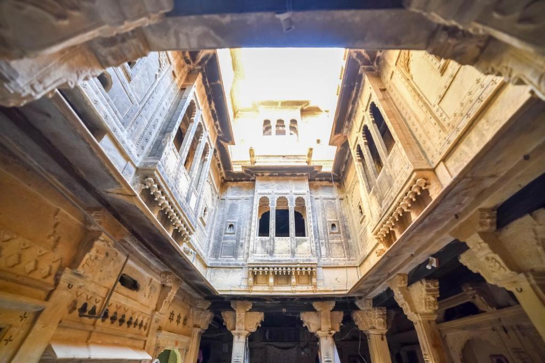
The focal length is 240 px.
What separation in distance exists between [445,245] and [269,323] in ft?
37.3

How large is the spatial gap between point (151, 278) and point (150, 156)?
10.4 ft

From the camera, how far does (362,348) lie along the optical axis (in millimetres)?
12625

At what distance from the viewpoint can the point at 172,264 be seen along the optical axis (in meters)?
5.73

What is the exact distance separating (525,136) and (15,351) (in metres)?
6.18

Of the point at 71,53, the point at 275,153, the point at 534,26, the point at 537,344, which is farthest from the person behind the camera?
the point at 275,153

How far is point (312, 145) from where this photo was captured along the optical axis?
41.0 ft

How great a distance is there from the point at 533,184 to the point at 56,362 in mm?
6899

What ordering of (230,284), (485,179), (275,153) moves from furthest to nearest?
1. (275,153)
2. (230,284)
3. (485,179)

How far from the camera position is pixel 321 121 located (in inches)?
531

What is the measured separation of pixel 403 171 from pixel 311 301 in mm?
5908

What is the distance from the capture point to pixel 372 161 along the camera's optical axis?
6.50 metres

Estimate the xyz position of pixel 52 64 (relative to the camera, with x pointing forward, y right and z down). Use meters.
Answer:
(1.47, -1.32, -0.71)

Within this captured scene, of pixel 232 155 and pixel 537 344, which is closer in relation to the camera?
pixel 537 344

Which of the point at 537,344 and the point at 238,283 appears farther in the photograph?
the point at 238,283

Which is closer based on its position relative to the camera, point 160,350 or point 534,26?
point 534,26

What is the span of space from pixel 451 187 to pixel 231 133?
6.96 metres

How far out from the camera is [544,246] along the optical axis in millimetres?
3076

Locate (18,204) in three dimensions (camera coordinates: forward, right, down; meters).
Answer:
(2.85, -2.98, 0.27)

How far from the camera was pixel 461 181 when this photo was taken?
3.20m

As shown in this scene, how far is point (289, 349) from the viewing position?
12695 millimetres

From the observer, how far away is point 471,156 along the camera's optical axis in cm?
305

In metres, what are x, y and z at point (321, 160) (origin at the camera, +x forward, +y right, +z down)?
(11.60, 2.35, -1.01)
